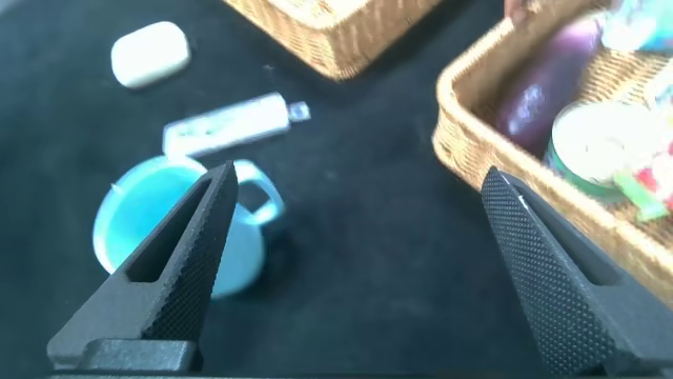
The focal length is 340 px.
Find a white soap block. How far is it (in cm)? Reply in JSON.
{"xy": [150, 52], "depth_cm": 38.8}
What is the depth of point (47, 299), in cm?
30.4
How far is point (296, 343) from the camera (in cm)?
24.8
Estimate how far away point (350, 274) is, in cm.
26.1
